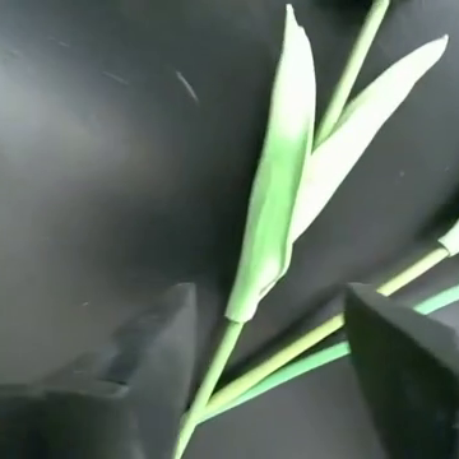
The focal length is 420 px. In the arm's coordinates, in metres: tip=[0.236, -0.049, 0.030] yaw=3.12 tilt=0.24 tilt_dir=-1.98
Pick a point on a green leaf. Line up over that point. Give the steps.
Green leaf: at (288, 138)
Going straight down, the gripper lands at: (266, 279)
Gap right in the picture ≈ 0.006 m
Gap up in the picture ≈ 0.043 m
Picture right, in the arm's axes = (cos(yaw), sin(yaw)) = (cos(3.12), sin(3.12)) = (-1.000, 0.022)
Picture up, in the arm's axes = (-sin(yaw), cos(yaw)) = (-0.022, -1.000)
Move = gap right × picture right + gap up × picture up = 0.006 × (-1.000, 0.022) + 0.043 × (-0.022, -1.000) = (-0.007, -0.043) m
Target = tip + move = (0.236, -0.049) + (-0.007, -0.043) = (0.229, -0.092) m
Length of the move = √((-0.007)² + (-0.043)²) = 0.044 m
Lined up already (within 0.02 m)? 0.044 ≥ 0.02, so no
